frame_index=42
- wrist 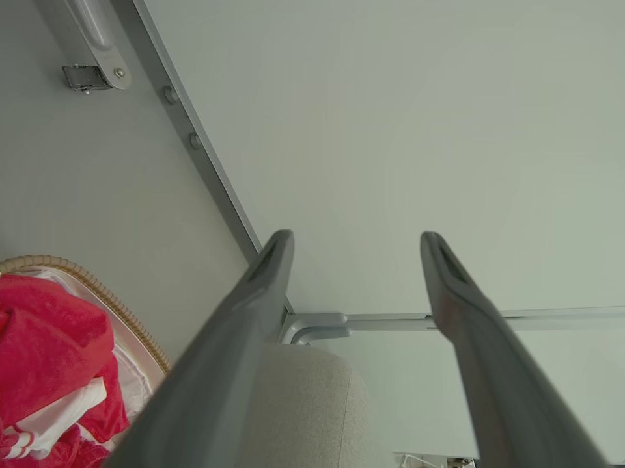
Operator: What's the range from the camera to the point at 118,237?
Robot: 555 millimetres.
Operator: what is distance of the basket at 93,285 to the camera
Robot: 357 millimetres.
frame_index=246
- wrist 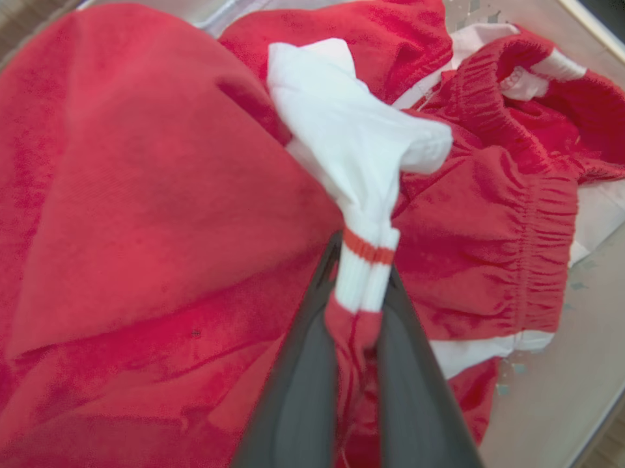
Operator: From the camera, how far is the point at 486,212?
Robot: 108 millimetres.
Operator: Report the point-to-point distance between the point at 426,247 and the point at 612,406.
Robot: 86 millimetres.
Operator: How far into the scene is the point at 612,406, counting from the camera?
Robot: 97 millimetres.
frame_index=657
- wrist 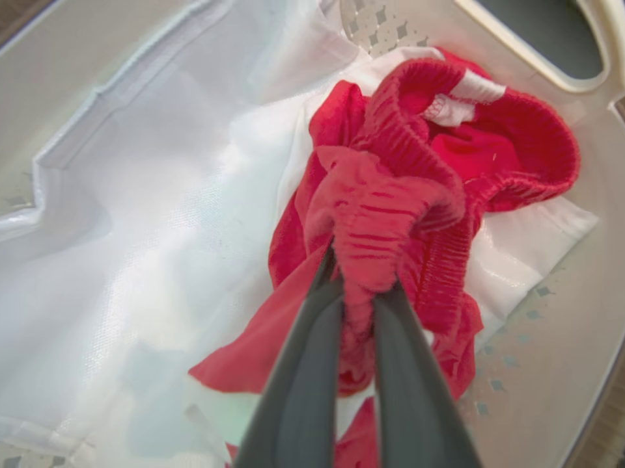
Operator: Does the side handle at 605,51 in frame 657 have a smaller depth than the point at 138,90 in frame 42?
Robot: Yep.
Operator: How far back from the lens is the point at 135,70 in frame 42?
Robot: 600 millimetres.
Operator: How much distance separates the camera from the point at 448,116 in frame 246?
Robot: 131 millimetres.
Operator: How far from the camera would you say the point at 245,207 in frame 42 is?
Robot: 755 millimetres.
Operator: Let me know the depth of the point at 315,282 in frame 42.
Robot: 868 millimetres.
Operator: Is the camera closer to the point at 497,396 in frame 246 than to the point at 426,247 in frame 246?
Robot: Nope.
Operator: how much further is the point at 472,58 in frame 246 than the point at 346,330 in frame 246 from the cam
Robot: 48 millimetres.
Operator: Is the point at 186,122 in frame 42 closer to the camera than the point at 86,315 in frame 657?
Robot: Nope.
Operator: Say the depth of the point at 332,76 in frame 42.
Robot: 524 millimetres.
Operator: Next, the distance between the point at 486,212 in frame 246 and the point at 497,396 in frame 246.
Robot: 97 millimetres.
